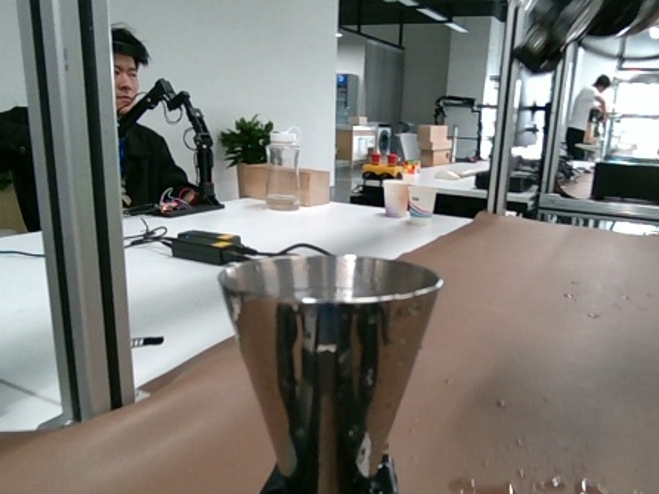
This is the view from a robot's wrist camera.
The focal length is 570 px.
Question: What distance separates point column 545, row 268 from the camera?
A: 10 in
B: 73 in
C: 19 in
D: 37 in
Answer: D

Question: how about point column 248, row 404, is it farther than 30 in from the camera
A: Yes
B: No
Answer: B

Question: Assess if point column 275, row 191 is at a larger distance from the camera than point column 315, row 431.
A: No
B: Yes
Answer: B

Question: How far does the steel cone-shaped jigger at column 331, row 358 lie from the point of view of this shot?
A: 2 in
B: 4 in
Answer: B

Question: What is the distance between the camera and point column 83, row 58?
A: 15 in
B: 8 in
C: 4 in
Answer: A

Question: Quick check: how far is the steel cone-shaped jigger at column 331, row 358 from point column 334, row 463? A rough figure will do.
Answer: 1 in.

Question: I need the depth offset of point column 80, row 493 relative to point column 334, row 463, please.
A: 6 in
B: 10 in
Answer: B

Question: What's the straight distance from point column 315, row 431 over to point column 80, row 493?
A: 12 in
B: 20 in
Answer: A

